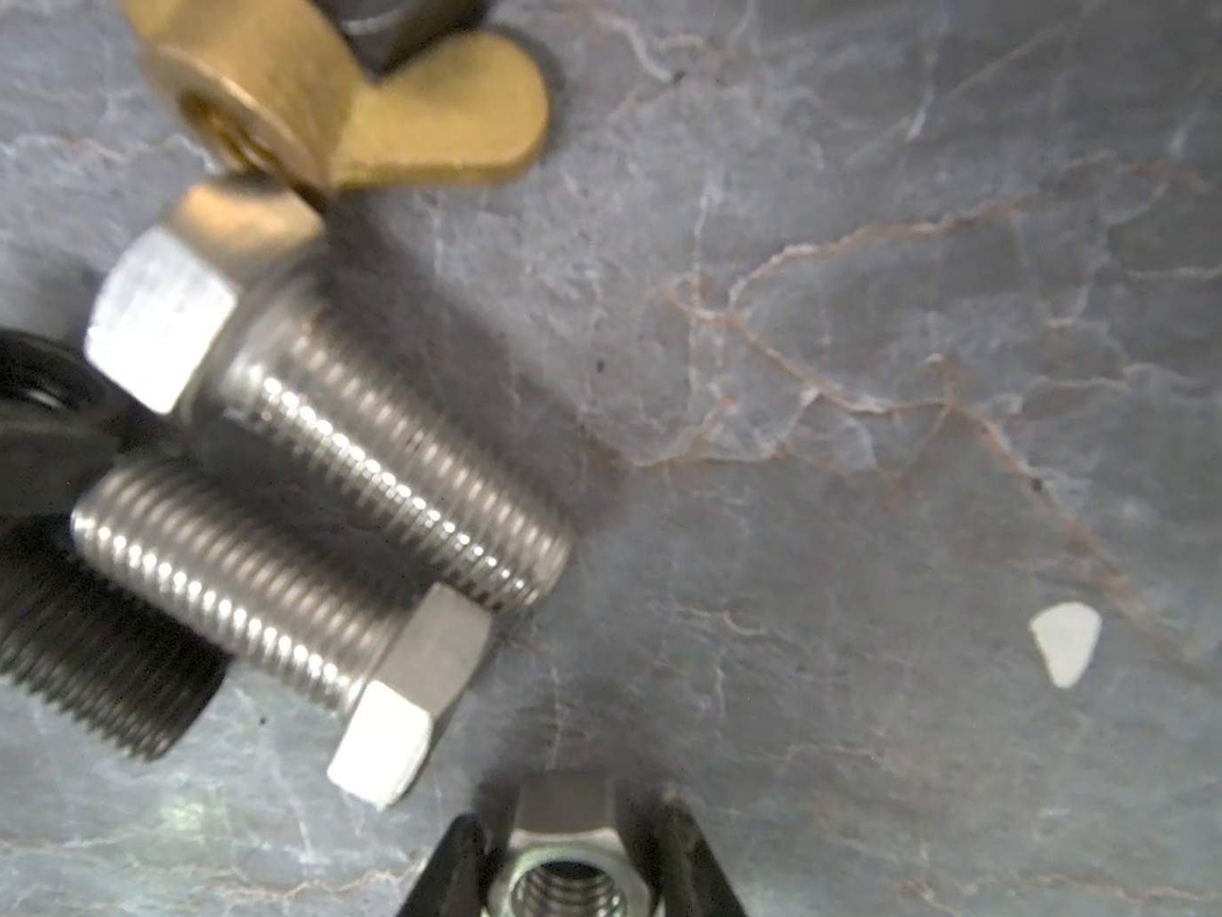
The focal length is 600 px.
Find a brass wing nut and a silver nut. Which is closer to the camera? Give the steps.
Brass wing nut: at (254, 68), depth ≈ 5.2 cm
Silver nut: at (572, 896), depth ≈ 9.3 cm
Comparison: 5.2 < 9.3
Answer: brass wing nut
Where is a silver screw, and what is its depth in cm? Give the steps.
Position in the image: (383, 660)
Opposite edges: (75, 506), (444, 715)
Span in the image = sqrt((444 - 75)^2 + (715 - 506)^2) = 424 px
Real span ≈ 4.9 cm
Distance from the camera = focal length * real span / span in the image = 600 * 4.9 / 424 = 6.9 cm
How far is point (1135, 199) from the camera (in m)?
0.065
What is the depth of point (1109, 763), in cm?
8.7
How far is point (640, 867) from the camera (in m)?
0.088
